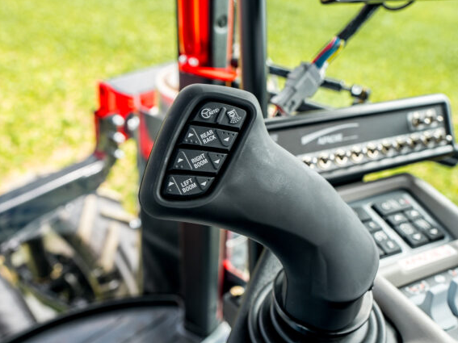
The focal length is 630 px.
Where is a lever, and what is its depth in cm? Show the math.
Position in the image: (262, 206)
Edge pixels: (170, 111), (371, 315)
Size in the image = √((371 - 170)² + (315 - 111)²) = 286 px
Real size ≈ 17.0 cm
Depth = focal length · real size / size in the image = 630 · 17.0 / 286 = 37.4 cm
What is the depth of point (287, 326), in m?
0.462
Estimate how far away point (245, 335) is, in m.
0.487
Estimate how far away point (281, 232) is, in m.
0.389
